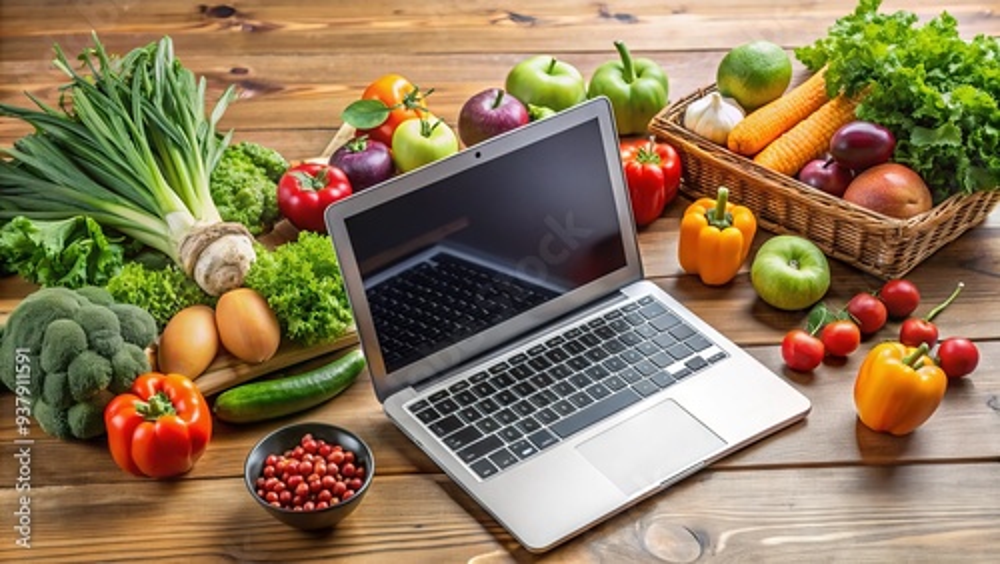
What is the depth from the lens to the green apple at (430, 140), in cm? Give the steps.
Opposite edges: (391, 153), (452, 129)
Physical size parallel to the image plane ≈ 9.7 cm
Apparent size = √((452 − 391)² + (153 − 129)²) = 66 px
Focal length ≈ 1410 px
Distance = focal length × physical size ÷ apparent size = 1410 × 9.7 ÷ 66 = 207.2 cm
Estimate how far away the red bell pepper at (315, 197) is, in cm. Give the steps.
Opposite edges: (276, 193), (352, 193)
Physical size parallel to the image plane ≈ 10.6 cm
Apparent size = 352 − 276 = 76 px
Distance = focal length × physical size ÷ apparent size = 1410 × 10.6 ÷ 76 = 196.7 cm
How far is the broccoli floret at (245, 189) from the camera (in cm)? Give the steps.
Opposite edges: (254, 142), (254, 236)
Physical size parallel to the image plane ≈ 13.3 cm
Apparent size = 236 − 142 = 94 px
Distance = focal length × physical size ÷ apparent size = 1410 × 13.3 ÷ 94 = 199.5 cm
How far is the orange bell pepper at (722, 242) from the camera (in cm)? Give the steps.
Opposite edges: (720, 186), (720, 285)
Physical size parallel to the image plane ≈ 13.4 cm
Apparent size = 285 − 186 = 99 px
Distance = focal length × physical size ÷ apparent size = 1410 × 13.4 ÷ 99 = 190.8 cm
